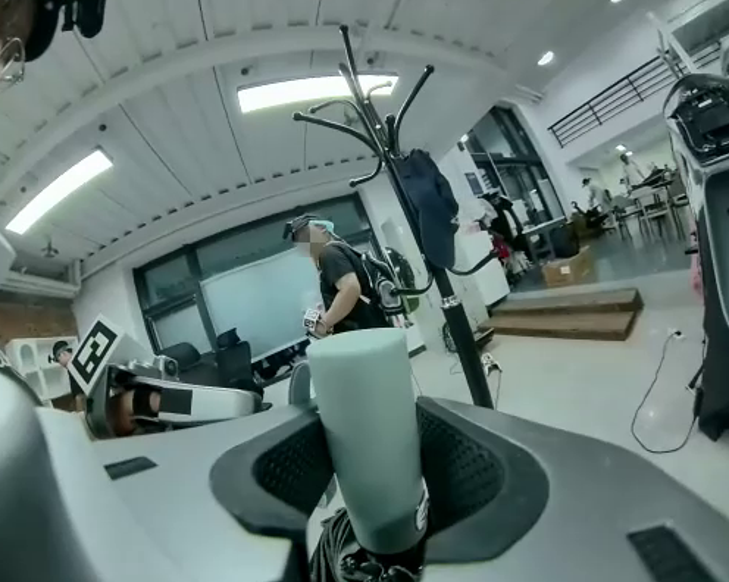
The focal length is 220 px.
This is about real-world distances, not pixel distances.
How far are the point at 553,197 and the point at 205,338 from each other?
28.338 ft

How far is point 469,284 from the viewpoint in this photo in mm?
2798

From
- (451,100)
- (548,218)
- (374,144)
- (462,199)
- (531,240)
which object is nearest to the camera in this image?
(374,144)

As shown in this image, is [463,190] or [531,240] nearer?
[531,240]

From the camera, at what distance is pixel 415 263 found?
2.647 meters

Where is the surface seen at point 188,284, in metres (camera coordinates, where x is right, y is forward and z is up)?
(-2.452, 2.677, 0.093)

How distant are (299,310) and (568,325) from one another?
322.8 centimetres

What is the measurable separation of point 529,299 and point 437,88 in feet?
8.986

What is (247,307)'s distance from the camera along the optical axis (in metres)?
2.919

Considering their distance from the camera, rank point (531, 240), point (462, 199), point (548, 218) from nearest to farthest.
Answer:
1. point (531, 240)
2. point (462, 199)
3. point (548, 218)

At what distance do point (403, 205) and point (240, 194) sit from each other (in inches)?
113.55

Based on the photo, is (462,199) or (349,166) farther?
(462,199)

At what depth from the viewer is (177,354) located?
1.261 metres

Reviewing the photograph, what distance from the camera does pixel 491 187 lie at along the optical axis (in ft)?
14.288

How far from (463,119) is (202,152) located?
3112mm

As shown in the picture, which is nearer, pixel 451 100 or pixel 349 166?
pixel 451 100

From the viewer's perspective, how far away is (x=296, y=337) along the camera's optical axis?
121.31 inches

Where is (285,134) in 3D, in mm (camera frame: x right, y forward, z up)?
(-839, 1989, 1630)

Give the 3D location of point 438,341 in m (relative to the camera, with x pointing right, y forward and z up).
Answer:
(0.924, 2.644, -0.638)

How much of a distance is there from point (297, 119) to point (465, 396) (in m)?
1.979

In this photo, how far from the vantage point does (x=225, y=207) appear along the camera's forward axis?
2.510m

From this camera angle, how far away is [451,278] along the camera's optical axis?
274.0 centimetres

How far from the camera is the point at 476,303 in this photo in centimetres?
278.8
